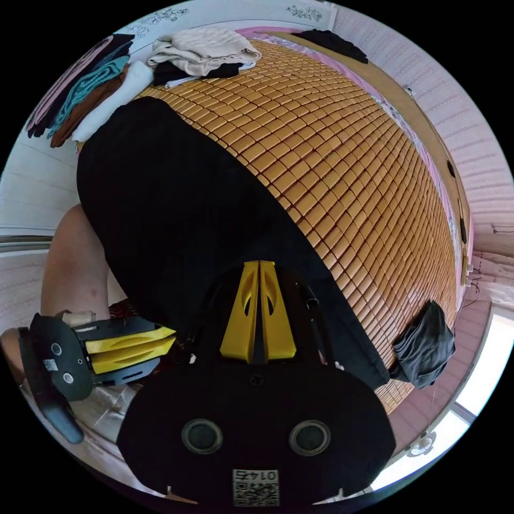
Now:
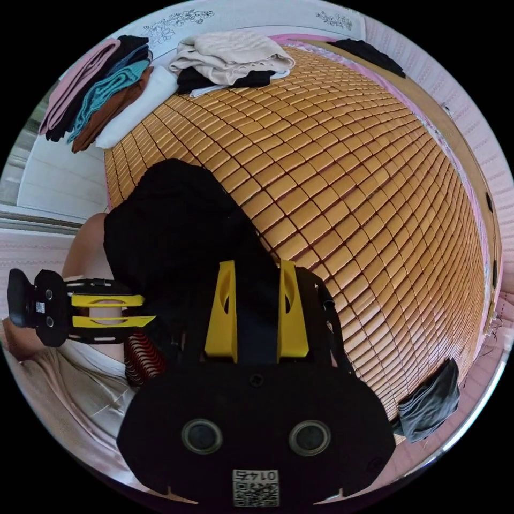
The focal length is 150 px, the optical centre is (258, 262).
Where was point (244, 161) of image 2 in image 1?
[221, 135]
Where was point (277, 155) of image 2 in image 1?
[248, 129]
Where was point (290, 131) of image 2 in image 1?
[257, 111]
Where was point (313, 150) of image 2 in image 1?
[277, 124]
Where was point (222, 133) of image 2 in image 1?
[199, 115]
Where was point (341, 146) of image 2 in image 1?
[300, 122]
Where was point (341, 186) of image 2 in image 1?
[301, 150]
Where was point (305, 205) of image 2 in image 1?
[274, 164]
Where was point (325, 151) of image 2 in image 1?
[287, 125]
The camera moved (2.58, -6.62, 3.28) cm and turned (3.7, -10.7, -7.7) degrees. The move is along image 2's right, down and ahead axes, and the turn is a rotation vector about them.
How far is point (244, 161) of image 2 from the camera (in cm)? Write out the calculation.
In image 1: (221, 135)
Lens distortion: too large to triangulate
Depth ≈ 19.4 cm
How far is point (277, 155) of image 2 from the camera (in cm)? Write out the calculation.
In image 1: (248, 129)
Lens distortion: too large to triangulate
Depth ≈ 19.2 cm
